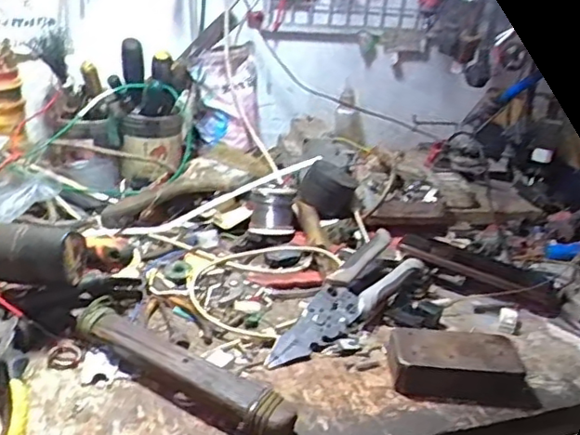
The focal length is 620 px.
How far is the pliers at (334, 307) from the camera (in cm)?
58.9
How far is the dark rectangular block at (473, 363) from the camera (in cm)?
51.8
